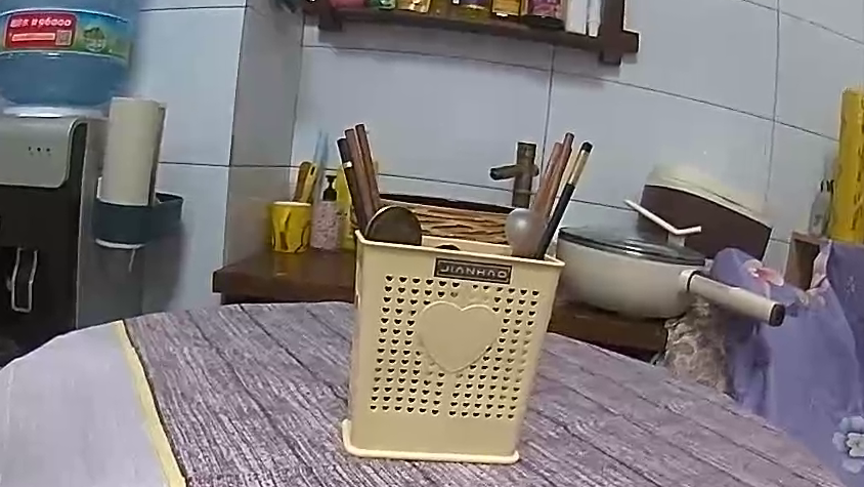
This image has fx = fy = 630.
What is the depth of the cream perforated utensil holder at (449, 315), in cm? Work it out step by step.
True size ≈ 13.2 cm
Edges: (352, 342), (537, 356)
Size in pixels = sqrt((537 - 352)^2 + (356 - 342)^2) = 186 px
Depth = focal length * true size / size in pixels = 630 * 13.2 / 186 = 44.7 cm
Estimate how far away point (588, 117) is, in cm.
132.8
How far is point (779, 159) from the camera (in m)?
1.265
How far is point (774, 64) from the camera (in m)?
1.203
